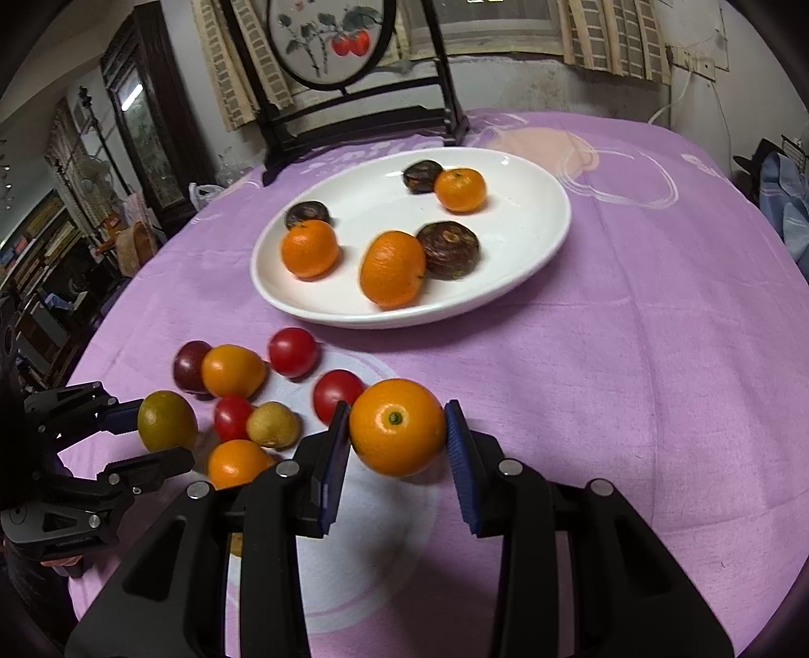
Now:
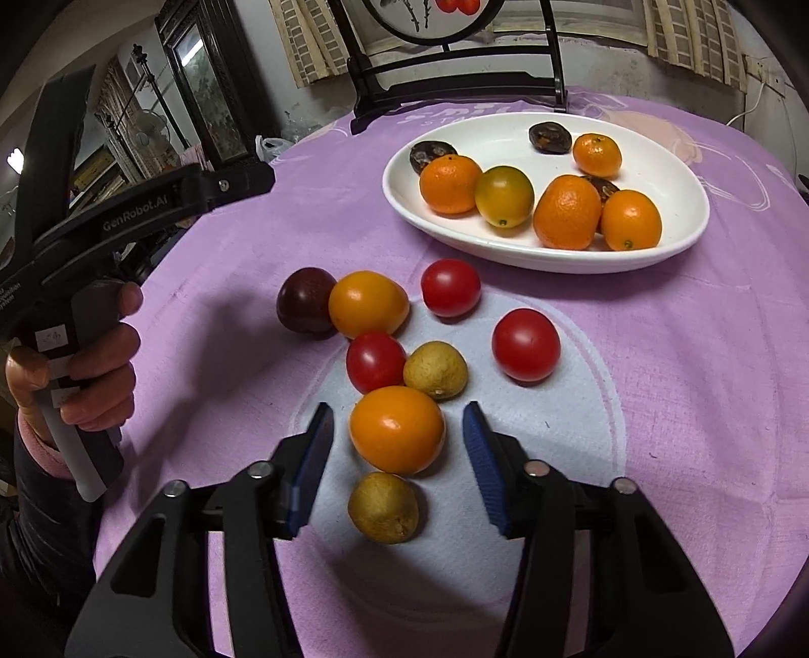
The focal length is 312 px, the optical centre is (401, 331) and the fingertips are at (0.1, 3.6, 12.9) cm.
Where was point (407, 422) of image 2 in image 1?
[241, 468]
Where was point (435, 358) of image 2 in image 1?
[262, 417]
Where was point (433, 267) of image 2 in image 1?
[276, 336]
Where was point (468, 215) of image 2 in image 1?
[323, 276]
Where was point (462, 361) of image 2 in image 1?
[292, 417]
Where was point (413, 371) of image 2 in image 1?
[250, 427]
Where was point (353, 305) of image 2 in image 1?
[216, 374]
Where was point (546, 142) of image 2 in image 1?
[415, 184]
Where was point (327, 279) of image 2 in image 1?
[205, 349]
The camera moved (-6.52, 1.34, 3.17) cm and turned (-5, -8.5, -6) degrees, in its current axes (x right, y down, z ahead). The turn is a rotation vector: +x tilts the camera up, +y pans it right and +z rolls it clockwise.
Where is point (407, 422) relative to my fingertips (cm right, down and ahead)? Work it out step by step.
Same point in image 1: (241, 468)
Lens distortion: too large to triangulate
Depth ≈ 10.3 cm
Right of the camera = (x - centre x) * depth / focal length = (407 - 401) * 10.3 / 312 = 0.2 cm
Down from the camera = (y - centre y) * depth / focal length = (422 - 331) * 10.3 / 312 = 3.0 cm
From the fingertips = (right, down, depth) - fingertips = (0.2, 3.0, 10.3) - (0.1, 3.6, 12.9) = (0.1, -0.6, -2.6) cm
Would closing now pinch that exact spot? maybe
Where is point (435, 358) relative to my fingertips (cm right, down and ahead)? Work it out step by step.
Same point in image 1: (262, 417)
Lens distortion: too large to triangulate
Depth ≈ 12.5 cm
Right of the camera = (x - centre x) * depth / focal length = (435 - 401) * 12.5 / 312 = 1.4 cm
Down from the camera = (y - centre y) * depth / focal length = (358 - 331) * 12.5 / 312 = 1.1 cm
From the fingertips = (right, down, depth) - fingertips = (1.4, 1.1, 12.5) - (0.1, 3.6, 12.9) = (1.3, -2.5, -0.4) cm
Would closing now pinch that exact spot? no
